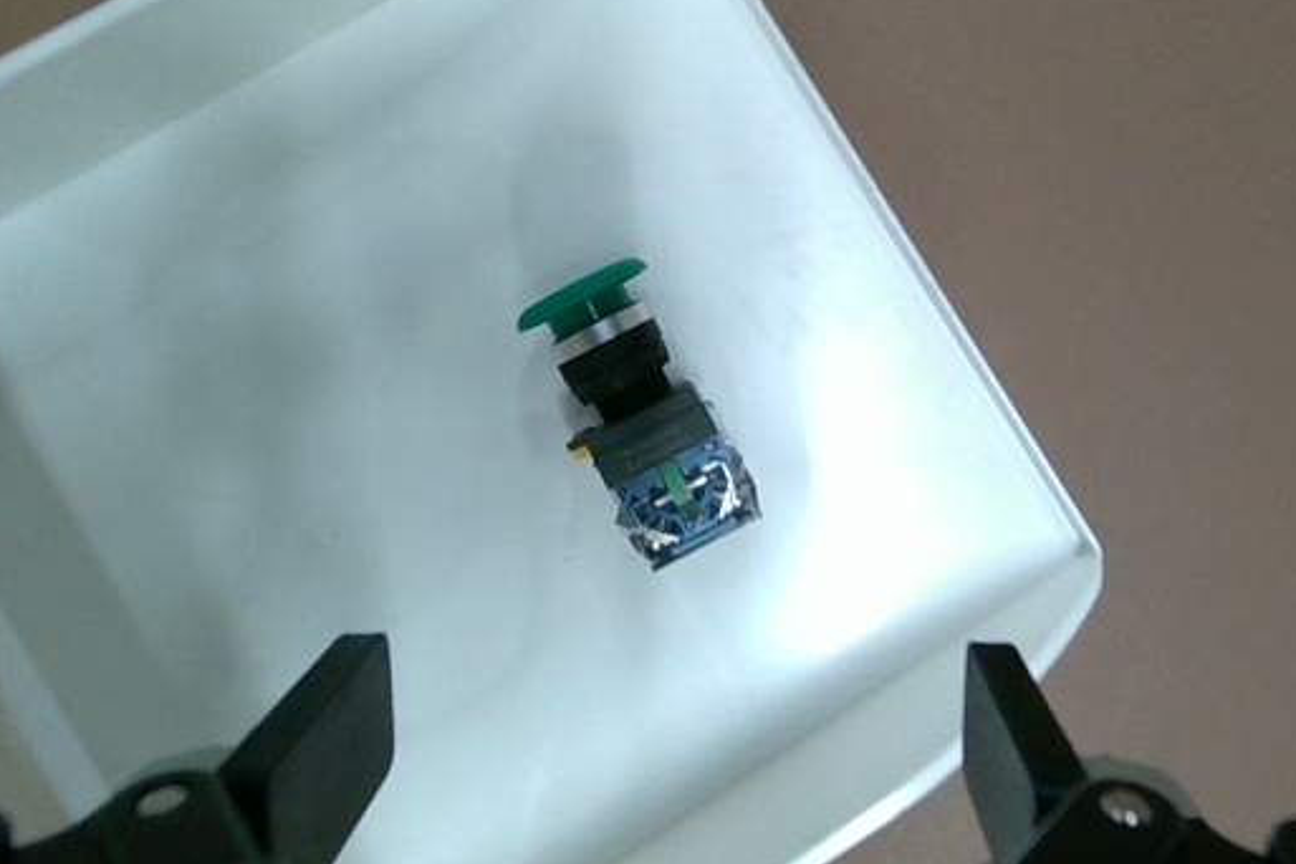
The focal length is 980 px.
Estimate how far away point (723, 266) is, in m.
0.295
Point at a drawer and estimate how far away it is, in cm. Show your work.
Pixel: (948, 360)
Endpoints: (2, 714), (867, 177)
Span in the image = √((867 - 2)² + (714 - 177)²) = 1018 px
Real span ≈ 29.2 cm
Distance = focal length · real span / span in the image = 980 · 29.2 / 1018 = 28.1 cm
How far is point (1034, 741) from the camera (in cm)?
11.8
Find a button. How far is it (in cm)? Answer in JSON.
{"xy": [635, 425], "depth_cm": 26.7}
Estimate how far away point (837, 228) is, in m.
0.298
